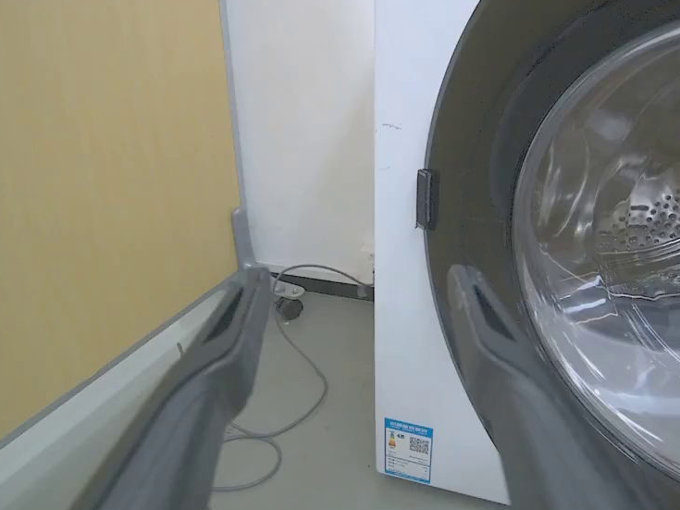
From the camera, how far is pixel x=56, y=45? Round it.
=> 69 cm.
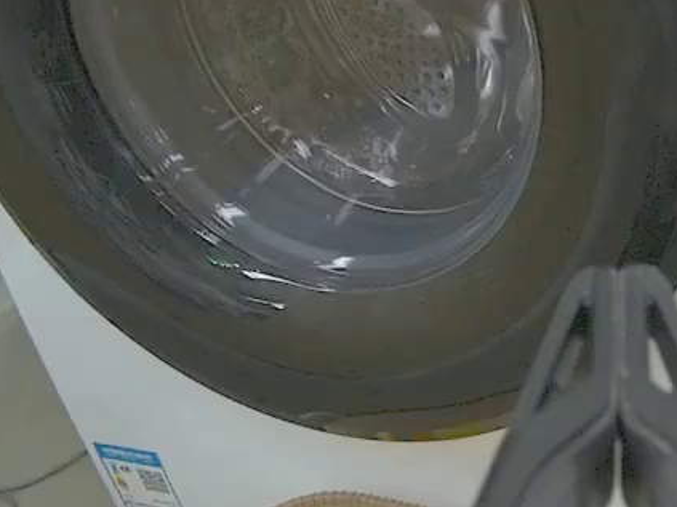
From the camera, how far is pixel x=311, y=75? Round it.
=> 53 cm.
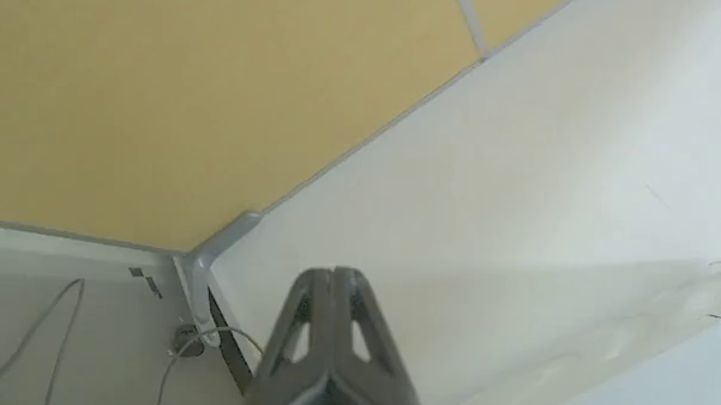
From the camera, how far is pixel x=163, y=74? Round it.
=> 68 cm.
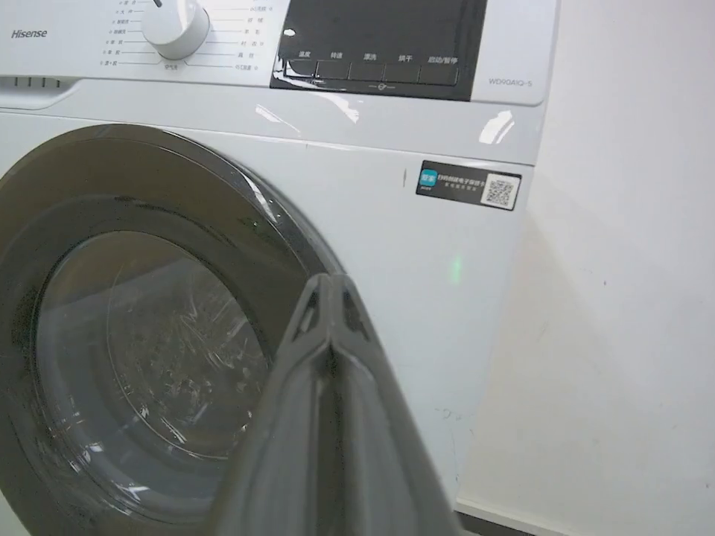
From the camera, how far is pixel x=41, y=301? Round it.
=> 37 cm.
